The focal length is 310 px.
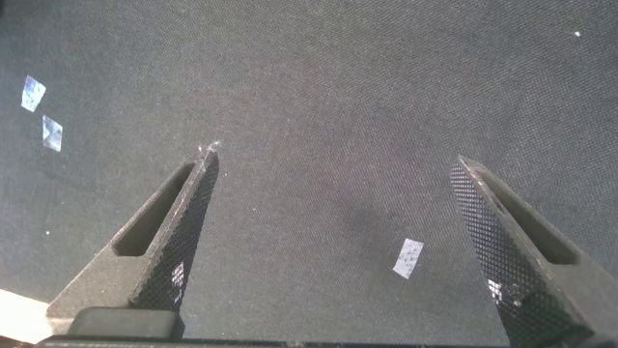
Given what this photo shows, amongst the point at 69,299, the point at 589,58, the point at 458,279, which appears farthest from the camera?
the point at 458,279

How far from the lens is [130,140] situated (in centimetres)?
25.4

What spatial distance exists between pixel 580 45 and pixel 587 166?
7.4 cm

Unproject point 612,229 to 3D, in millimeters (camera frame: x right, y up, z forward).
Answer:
(199, -34, 202)

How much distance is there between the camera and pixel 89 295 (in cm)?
7.1

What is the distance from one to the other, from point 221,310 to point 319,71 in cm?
21.7

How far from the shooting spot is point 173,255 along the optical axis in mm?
90

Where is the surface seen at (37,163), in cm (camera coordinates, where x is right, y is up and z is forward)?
(-24.7, 1.3, 28.4)

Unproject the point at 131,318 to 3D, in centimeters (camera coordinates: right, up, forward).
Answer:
(-3.7, -3.0, 6.6)

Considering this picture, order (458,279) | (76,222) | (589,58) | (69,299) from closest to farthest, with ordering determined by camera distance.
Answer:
(69,299)
(589,58)
(458,279)
(76,222)

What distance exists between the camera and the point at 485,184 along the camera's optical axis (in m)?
0.109

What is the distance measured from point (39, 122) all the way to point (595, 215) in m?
0.437

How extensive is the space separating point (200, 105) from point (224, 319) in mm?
185

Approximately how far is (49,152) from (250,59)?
20.9 cm

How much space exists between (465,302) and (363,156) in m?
0.134

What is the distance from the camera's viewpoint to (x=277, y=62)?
0.217 metres

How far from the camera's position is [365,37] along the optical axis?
0.204 metres

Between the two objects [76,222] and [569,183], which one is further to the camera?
[76,222]

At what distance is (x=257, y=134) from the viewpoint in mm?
232

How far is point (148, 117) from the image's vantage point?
247mm

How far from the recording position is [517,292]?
8.7 centimetres

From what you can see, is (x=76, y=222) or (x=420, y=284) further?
(x=76, y=222)

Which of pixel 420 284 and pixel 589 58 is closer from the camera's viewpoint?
pixel 589 58
